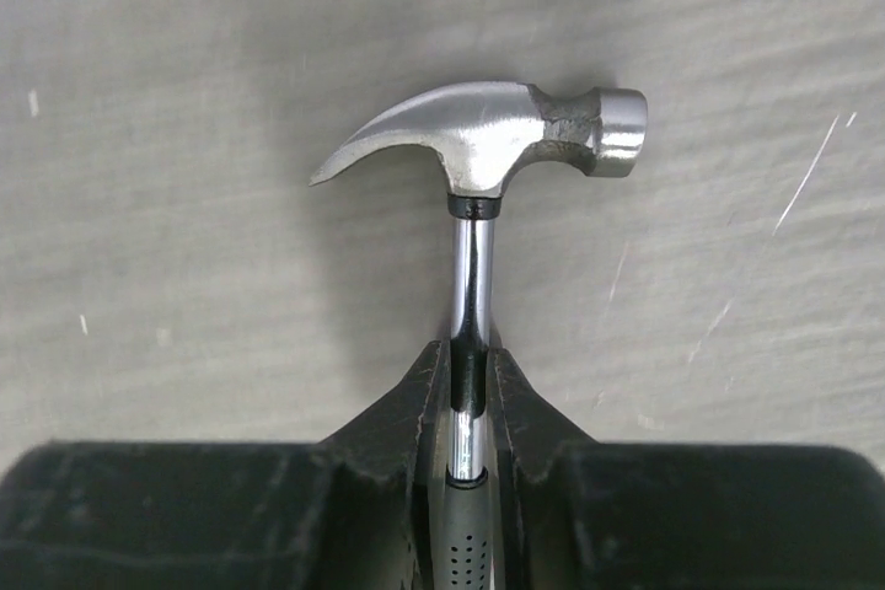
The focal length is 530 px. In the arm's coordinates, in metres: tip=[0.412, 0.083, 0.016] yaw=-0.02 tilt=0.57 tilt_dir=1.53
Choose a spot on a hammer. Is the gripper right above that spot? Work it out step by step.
Hammer: at (495, 128)
Where the gripper would land: (468, 352)
Error right in the image ≈ 0.007 m
Error up in the image ≈ 0.061 m
Image right, in the arm's axes = (cos(yaw), sin(yaw)) = (cos(-0.02), sin(-0.02)) = (1.000, -0.020)
Image up, in the arm's axes = (-sin(yaw), cos(yaw)) = (0.020, 1.000)
Move = error right × image right + error up × image up = 0.007 × (1.000, -0.020) + 0.061 × (0.020, 1.000) = (0.008, 0.061) m
Goal = tip + move = (0.412, 0.083) + (0.008, 0.061) = (0.420, 0.144) m
Length of the move = √(0.008² + 0.061²) = 0.062 m
Lined up (within 0.02 m)? 0.062 ≥ 0.02, so no
